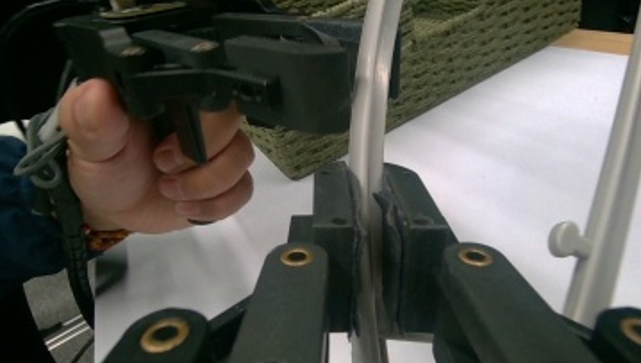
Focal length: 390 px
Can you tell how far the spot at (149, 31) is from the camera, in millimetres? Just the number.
148
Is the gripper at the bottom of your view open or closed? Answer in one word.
Closed
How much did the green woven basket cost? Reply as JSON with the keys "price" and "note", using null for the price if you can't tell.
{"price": null, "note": "The photo can't show what the basket cost."}
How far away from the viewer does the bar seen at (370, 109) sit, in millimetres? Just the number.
93
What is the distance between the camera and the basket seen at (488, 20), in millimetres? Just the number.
360
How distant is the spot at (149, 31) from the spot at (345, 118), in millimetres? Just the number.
99
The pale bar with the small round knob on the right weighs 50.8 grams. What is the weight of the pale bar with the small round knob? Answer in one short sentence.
The bar weighs 50.8 grams.
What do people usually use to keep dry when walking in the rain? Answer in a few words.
An umbrella or a raincoat
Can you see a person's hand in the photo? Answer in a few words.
Yes, a hand is visible.
